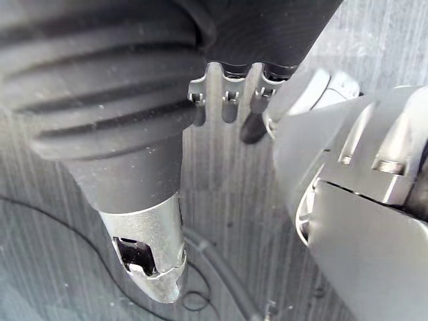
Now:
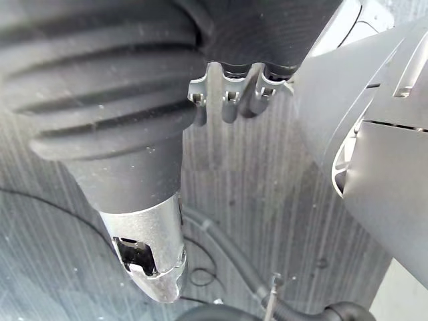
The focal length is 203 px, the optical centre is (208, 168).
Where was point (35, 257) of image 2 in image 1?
[26, 269]
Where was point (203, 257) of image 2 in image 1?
[198, 279]
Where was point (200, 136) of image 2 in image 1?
[202, 158]
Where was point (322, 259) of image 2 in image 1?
[319, 288]
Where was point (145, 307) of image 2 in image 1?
out of view
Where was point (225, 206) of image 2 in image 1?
[222, 228]
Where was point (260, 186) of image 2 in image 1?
[258, 209]
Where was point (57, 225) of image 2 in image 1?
[53, 237]
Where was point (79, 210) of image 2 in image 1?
[77, 223]
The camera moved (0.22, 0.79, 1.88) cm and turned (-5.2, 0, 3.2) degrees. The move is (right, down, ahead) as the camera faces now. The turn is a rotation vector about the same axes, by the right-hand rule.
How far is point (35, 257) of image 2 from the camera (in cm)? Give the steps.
Same point in image 1: (26, 269)
Lens distortion: small
Without the rotation = (26, 269) rotated by (5.2, 0, -3.2) degrees = (39, 256)
Shift in x = 39 − 35 = 4 px, too small to triangulate
Depth by eye ≈ 93.8 cm
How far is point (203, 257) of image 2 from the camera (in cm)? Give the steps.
Same point in image 1: (198, 279)
Lens distortion: small
Without the rotation = (198, 279) rotated by (5.2, 0, -3.2) degrees = (204, 257)
Shift in x = 204 − 203 = 1 px, too small to triangulate
Depth by eye ≈ 83.7 cm
